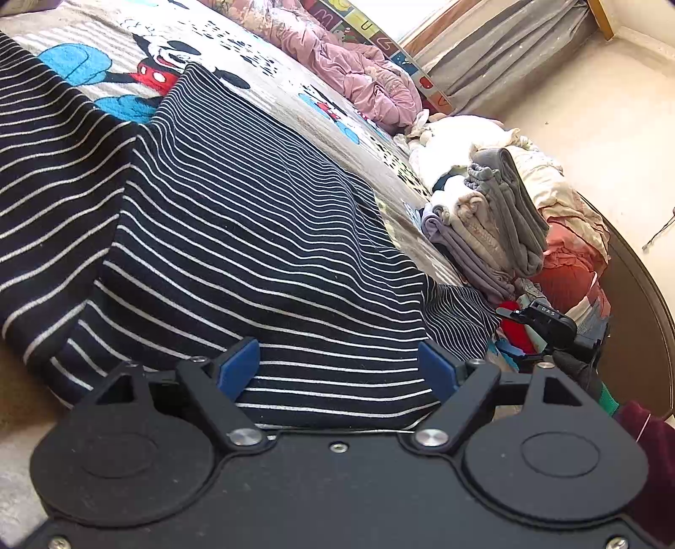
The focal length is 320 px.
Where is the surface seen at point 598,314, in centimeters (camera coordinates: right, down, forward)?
(76.5, 12.7, 69.0)

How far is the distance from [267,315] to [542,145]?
191.6 cm

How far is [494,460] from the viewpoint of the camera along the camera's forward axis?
0.160 ft

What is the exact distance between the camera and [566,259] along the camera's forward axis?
2.327 feet

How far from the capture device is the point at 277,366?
0.146 m

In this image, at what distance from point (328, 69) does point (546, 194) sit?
1.026 m

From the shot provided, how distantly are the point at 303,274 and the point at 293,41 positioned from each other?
1.293m

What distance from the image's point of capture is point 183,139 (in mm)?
190

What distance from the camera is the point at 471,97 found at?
159.8 cm

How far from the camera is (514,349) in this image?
19.90 inches

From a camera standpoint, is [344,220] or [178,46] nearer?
[344,220]

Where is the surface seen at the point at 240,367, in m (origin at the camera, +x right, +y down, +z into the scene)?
(-0.037, 0.036, 0.111)

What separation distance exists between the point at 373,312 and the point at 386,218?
24.6 cm

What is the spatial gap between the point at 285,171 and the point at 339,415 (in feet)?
0.706

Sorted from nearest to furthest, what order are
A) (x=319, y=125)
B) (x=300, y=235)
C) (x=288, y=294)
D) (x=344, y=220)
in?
(x=288, y=294)
(x=300, y=235)
(x=344, y=220)
(x=319, y=125)

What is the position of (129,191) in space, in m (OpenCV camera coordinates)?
(-0.104, -0.040, 0.126)

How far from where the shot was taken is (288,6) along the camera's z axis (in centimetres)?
108.0

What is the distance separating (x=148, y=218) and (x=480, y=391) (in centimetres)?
15.3

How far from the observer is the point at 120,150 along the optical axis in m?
0.127

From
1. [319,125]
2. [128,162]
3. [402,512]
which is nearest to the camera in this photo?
[402,512]

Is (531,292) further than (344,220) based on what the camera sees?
Yes

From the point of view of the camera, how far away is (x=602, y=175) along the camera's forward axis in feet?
3.576

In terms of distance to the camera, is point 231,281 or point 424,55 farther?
point 424,55
